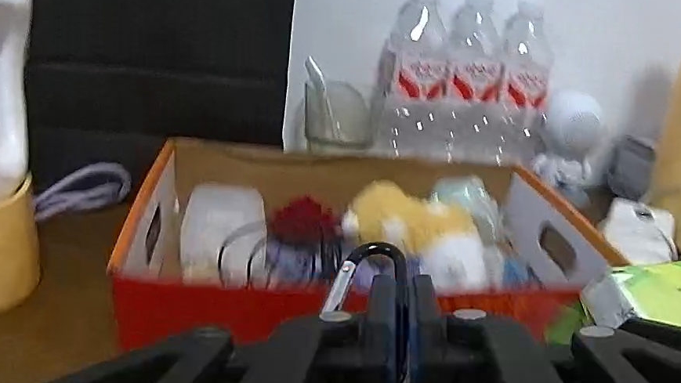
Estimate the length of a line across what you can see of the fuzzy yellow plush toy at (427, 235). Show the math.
True size ≈ 11.3 cm
Opposite edges: (358, 195), (488, 271)
Size in the image = √((488 - 358)² + (271 - 195)²) = 151 px
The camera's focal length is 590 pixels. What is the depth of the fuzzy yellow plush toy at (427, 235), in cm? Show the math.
Depth = focal length · true size / size in the image = 590 · 11.3 / 151 = 44.2 cm
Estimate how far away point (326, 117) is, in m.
0.62
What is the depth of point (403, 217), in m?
0.43
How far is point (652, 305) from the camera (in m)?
0.17
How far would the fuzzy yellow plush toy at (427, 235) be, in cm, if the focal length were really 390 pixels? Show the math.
Depth = focal length · true size / size in the image = 390 · 11.3 / 151 = 29.2 cm
